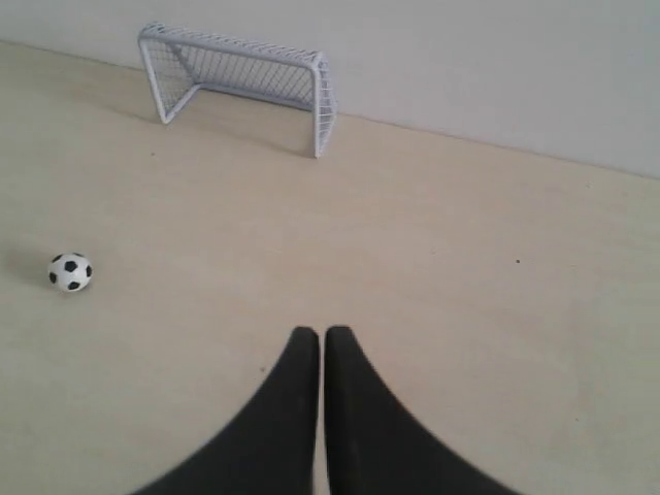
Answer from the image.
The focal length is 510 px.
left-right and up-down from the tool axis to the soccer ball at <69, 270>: Left: 0.220 meters / down: 0.120 meters.
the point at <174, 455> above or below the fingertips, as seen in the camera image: Below.
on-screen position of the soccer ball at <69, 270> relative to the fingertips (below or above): Above.
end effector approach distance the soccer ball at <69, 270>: 0.304 meters.
